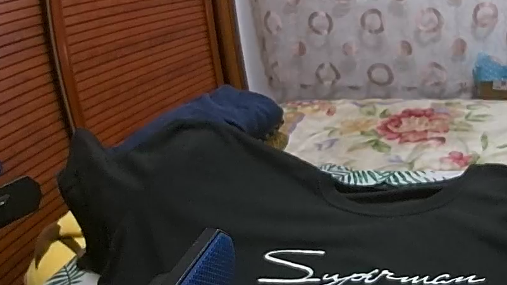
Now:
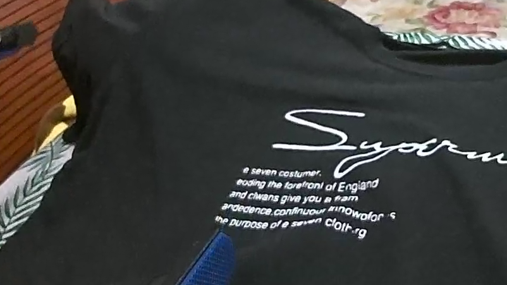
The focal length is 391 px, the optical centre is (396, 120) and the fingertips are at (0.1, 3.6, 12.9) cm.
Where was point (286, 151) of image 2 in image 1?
[269, 284]
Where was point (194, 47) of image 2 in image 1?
[187, 201]
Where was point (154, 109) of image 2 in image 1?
[163, 254]
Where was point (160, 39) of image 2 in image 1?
[160, 194]
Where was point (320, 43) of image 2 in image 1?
[286, 192]
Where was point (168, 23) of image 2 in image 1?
[164, 180]
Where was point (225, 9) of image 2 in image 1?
[207, 166]
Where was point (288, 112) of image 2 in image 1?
[267, 253]
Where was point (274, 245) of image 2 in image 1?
out of view
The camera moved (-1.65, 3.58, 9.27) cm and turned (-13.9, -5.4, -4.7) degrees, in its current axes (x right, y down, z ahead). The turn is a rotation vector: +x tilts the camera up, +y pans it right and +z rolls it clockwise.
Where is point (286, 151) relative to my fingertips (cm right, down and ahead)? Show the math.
In image 1: (269, 284)
Lens distortion: too large to triangulate
Depth by eye ≈ 24.7 cm
Right of the camera ≈ -7.2 cm
Down from the camera ≈ 2.0 cm
Offset = (right, down, depth) - fingertips = (-7.2, 2.0, 24.7) - (0.1, 3.6, 12.9) = (-7.3, -1.6, 11.8) cm
Would closing now pinch that exact spot? no
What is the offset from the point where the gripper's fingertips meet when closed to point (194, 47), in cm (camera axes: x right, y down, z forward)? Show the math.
In image 1: (187, 201)
Lens distortion: too large to triangulate
Depth by eye ≈ 27.5 cm
Right of the camera ≈ -15.9 cm
Down from the camera ≈ -5.8 cm
Offset = (right, down, depth) - fingertips = (-15.9, -5.8, 27.5) - (0.1, 3.6, 12.9) = (-16.0, -9.4, 14.6) cm
Would closing now pinch that exact spot? no
